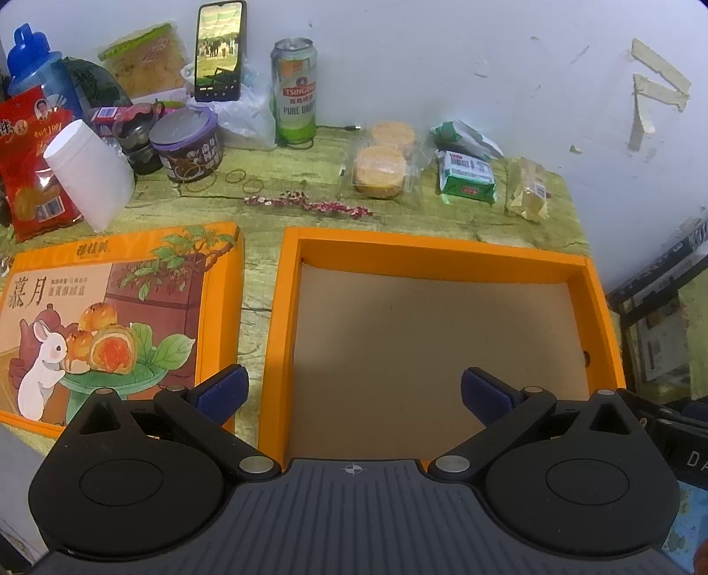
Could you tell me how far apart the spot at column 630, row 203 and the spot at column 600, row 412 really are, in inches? about 29in
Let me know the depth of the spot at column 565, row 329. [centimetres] about 36cm
